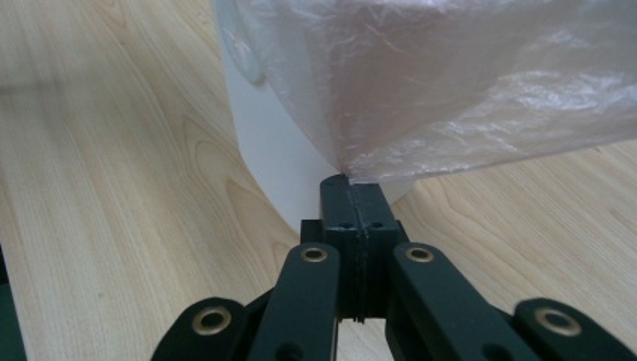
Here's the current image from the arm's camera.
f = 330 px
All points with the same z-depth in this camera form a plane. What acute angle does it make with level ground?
34 degrees
